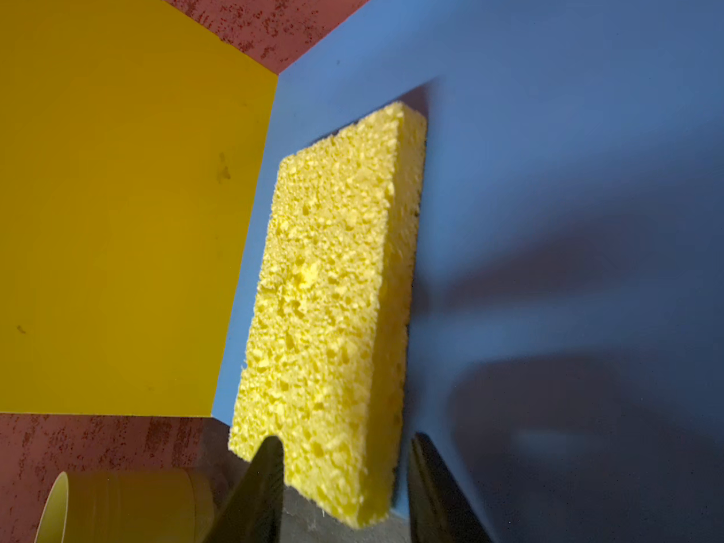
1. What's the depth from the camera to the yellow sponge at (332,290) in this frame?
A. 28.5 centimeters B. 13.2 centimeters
B
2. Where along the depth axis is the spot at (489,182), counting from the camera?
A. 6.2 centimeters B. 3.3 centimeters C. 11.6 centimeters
C
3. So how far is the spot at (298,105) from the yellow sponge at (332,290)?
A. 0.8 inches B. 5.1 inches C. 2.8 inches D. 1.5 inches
B
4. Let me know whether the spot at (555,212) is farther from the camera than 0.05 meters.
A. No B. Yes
B
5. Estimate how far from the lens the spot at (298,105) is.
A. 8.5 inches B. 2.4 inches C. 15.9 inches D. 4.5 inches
A
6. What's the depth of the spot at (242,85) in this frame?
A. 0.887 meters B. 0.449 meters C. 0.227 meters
C
